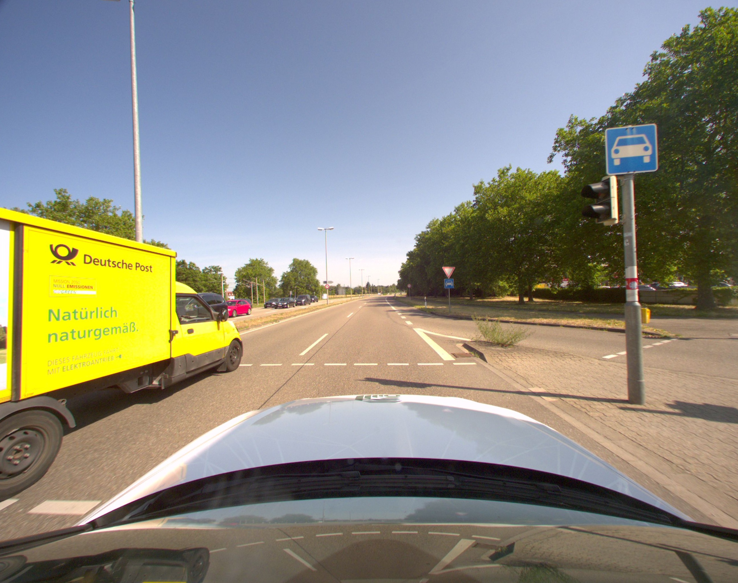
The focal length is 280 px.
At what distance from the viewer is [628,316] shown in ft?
45.9

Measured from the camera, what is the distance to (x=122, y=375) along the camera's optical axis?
3351 millimetres

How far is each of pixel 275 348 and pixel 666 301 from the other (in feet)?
108

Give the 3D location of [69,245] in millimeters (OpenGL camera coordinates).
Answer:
(-2867, 411, -2595)

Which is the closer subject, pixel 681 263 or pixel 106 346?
pixel 106 346

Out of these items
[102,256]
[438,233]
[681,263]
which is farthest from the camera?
[438,233]

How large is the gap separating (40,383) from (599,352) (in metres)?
9.04

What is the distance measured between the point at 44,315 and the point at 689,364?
9451 millimetres

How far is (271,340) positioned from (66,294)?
7141 mm

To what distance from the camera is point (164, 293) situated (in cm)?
413

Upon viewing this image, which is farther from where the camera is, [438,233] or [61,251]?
[438,233]

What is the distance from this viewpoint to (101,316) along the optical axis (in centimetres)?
288

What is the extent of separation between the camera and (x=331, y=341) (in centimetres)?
883

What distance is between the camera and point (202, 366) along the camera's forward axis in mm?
4649

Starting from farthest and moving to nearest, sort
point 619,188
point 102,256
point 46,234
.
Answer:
point 619,188 → point 102,256 → point 46,234

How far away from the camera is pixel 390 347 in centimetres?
771

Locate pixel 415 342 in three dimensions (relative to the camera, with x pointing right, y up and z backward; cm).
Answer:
(128, -158, -850)

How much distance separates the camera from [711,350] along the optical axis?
646 cm

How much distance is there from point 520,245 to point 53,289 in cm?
3022

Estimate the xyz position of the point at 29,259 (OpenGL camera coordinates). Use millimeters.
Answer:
(-2854, 247, -2284)

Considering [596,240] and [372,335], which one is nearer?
[372,335]

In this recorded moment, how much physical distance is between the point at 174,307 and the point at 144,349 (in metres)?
0.98

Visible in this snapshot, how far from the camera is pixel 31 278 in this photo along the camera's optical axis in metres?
2.30
